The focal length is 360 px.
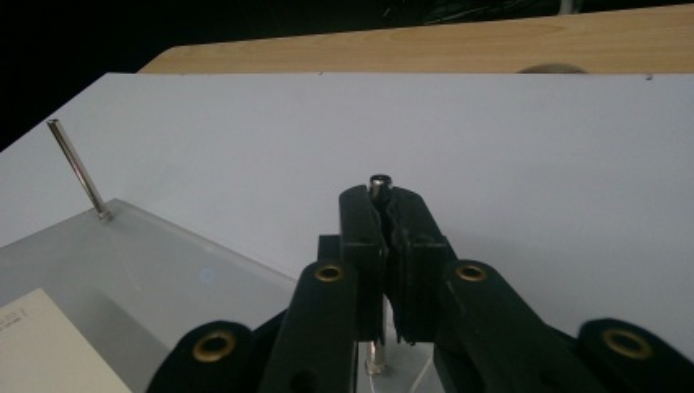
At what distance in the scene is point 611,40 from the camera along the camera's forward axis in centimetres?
22.0

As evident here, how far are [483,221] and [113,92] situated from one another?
1.508 feet

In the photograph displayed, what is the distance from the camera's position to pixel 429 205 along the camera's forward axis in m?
0.16

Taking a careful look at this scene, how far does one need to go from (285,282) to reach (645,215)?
0.14m

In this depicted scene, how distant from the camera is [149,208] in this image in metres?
0.24

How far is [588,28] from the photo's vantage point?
235 mm

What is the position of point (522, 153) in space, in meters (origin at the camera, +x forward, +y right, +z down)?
(0.162, 0.081, -0.020)

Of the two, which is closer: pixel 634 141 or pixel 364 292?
pixel 364 292

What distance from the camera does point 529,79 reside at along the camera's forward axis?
0.633ft

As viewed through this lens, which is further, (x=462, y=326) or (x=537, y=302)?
(x=537, y=302)

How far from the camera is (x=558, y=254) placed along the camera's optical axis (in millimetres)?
127

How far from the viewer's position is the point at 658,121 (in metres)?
0.15

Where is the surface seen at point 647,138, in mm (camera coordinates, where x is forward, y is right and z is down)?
(145, 124, -24)

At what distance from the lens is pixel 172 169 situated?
26.1 centimetres

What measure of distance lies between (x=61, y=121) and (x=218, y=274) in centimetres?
39.1

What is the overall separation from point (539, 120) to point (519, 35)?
0.401ft

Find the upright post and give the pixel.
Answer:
(377, 182)

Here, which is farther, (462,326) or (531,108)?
(531,108)
